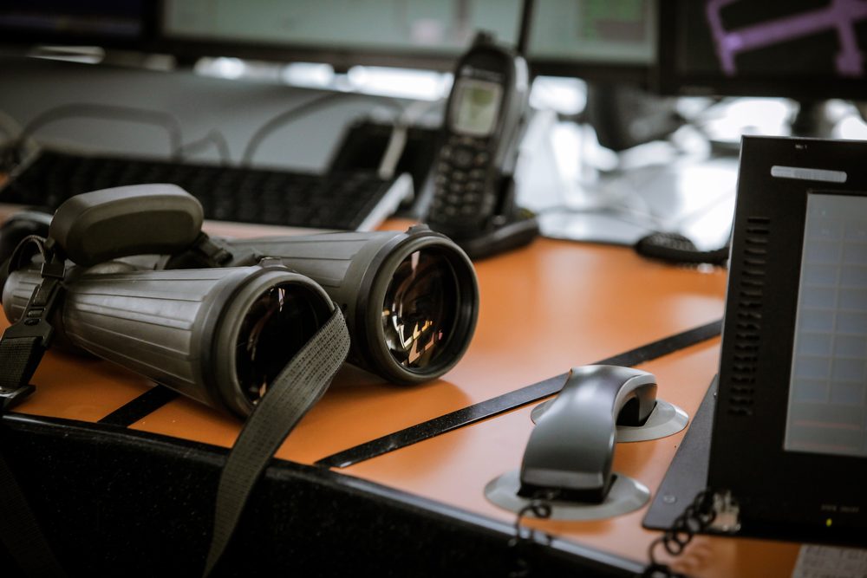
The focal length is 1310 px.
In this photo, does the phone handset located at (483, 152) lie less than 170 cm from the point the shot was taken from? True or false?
True
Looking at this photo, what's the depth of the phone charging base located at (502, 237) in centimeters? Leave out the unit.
89.2
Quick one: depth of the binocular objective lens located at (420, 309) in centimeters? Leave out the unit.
70.6
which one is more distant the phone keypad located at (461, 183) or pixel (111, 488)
phone keypad located at (461, 183)
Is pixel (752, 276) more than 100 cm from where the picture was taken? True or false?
False
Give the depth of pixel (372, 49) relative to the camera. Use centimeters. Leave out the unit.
106.8
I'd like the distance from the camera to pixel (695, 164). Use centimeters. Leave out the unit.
115.0
